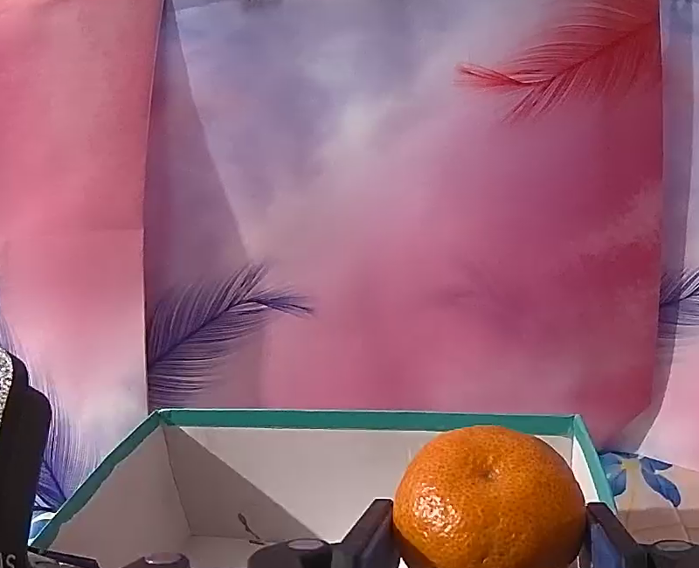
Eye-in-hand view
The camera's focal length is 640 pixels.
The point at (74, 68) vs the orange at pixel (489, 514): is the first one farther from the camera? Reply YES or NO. YES.
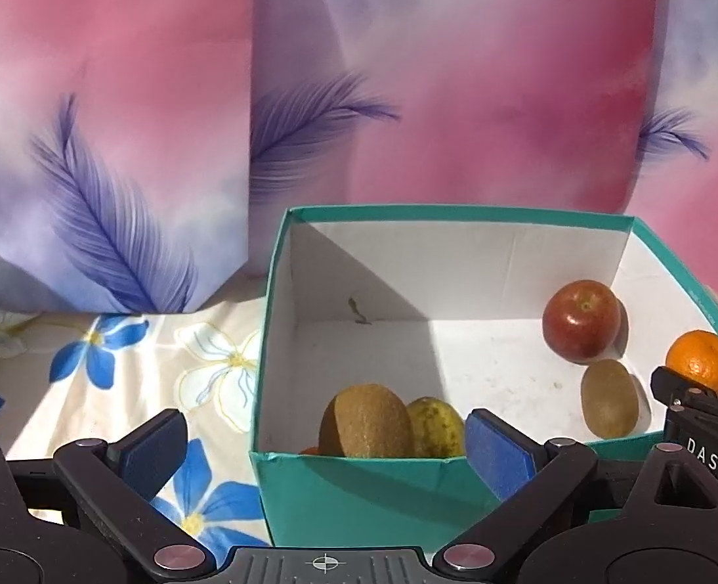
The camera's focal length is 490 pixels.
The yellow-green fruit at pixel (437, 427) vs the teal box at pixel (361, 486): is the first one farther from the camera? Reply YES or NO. YES.
